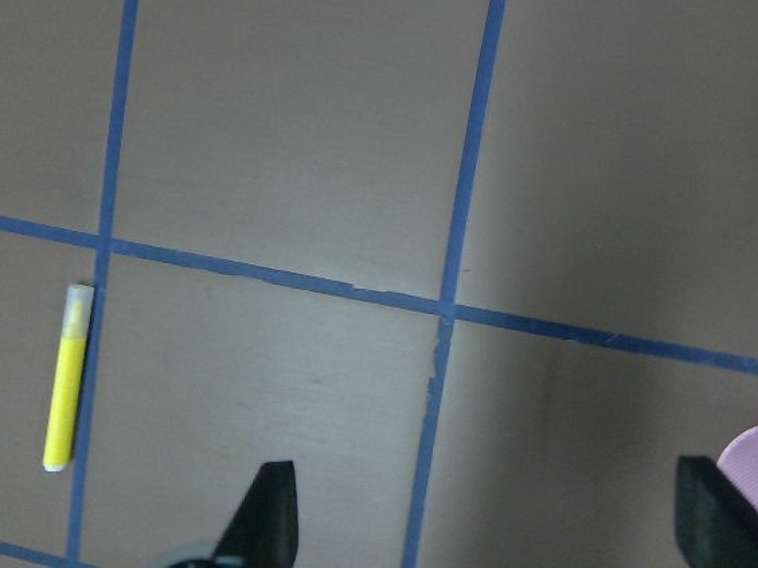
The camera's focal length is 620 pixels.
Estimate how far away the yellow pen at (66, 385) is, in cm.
43.8
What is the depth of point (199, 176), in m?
0.420
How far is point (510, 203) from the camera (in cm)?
39.7
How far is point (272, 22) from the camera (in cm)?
40.7
